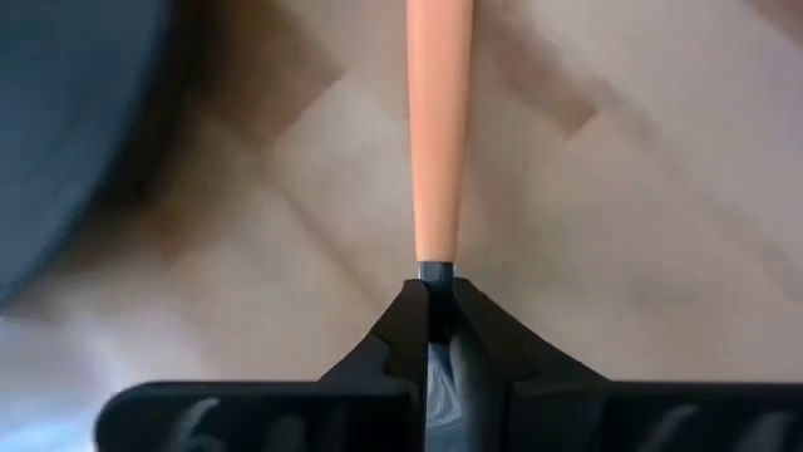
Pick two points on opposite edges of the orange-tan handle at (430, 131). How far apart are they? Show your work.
Actual size ≈ 1.4 cm
Opposite edges: (409, 131), (466, 131)
Size in the image = 466 − 409 = 57 px
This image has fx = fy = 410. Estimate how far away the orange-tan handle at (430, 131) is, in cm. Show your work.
Distance = focal length × actual size / size in the image = 410 × 1.4 / 57 = 10.1 cm
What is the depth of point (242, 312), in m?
0.121
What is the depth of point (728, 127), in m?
0.097
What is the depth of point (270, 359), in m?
0.119
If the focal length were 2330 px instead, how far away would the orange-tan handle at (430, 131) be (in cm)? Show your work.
Distance = focal length × actual size / size in the image = 2330 × 1.4 / 57 = 57.2 cm
